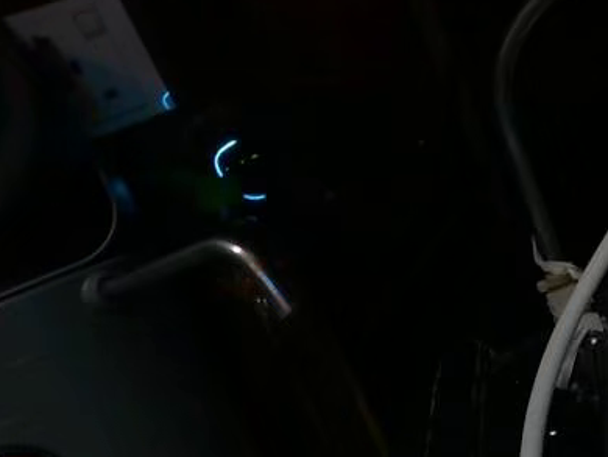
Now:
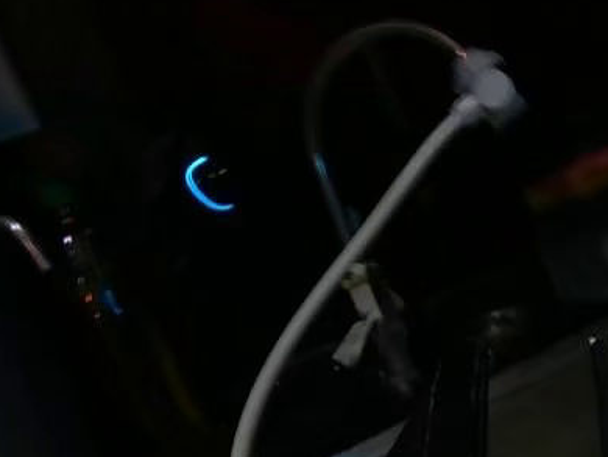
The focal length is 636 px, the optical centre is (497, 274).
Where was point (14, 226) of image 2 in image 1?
[235, 249]
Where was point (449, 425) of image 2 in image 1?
on the gripper
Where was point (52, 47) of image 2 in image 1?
[187, 2]
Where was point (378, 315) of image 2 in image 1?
[596, 327]
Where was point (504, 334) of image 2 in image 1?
out of view
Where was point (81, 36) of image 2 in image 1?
out of view
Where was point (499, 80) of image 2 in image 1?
out of view
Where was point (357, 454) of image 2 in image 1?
out of view
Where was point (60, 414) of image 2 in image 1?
out of view
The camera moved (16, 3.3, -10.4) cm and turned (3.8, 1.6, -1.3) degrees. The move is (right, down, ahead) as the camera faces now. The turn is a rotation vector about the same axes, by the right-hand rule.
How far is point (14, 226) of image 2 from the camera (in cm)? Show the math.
Same point in image 1: (235, 249)
Lens distortion: small
Corrected for the turn = (235, 249) rotated by (-3.8, -1.6, 1.3) degrees = (214, 285)
Parallax in x = 214 - 14 = 200 px
Pixels from centre = 214 - 497 = -283 px
Depth = (focal length * move right - pixels from centre * move ahead) / parallax = (636 * 16 - (-283) * (-10.4)) / 200 = (10176 - 2943.2) / 200 = 7232.8 / 200 = 36.2 cm
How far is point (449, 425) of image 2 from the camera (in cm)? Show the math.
Same point in image 1: it moves with the camera, so can't triangulate
Depth: about 8.1 cm
